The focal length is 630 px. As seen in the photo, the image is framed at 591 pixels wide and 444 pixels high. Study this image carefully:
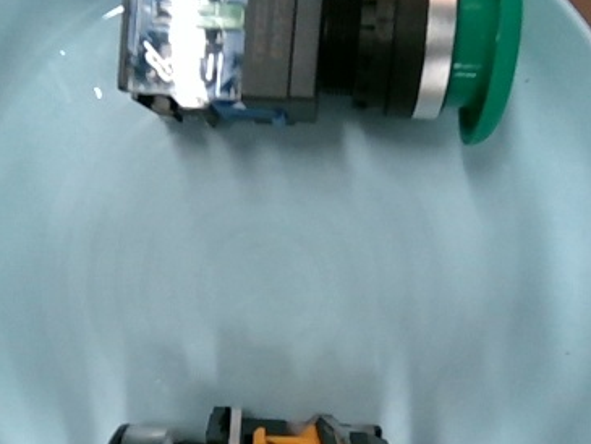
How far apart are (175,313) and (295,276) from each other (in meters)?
0.032

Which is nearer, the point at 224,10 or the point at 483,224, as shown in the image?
the point at 224,10

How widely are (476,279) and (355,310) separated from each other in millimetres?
32

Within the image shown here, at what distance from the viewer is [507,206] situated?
6.17 inches

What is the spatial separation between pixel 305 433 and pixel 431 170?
72 millimetres

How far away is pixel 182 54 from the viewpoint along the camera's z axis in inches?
5.13

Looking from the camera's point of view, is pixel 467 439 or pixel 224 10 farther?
pixel 467 439

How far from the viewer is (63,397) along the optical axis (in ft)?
0.522

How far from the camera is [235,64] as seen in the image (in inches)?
5.12

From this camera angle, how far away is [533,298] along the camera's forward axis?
157mm

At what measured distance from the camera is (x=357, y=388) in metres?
0.160

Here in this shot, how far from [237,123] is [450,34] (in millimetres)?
55

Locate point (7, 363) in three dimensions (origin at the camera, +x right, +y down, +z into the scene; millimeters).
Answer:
(-75, 37, 158)

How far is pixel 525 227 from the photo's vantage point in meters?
0.157

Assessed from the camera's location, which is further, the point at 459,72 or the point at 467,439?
the point at 467,439

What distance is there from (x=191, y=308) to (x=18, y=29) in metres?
0.077

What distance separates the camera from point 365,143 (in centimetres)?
15.7

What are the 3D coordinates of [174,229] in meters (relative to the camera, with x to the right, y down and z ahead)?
(-0.031, 0.002, 0.158)

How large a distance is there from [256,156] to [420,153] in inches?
1.59

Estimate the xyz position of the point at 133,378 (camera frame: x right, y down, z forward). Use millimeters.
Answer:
(-42, 41, 159)

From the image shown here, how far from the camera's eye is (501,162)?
0.511 feet
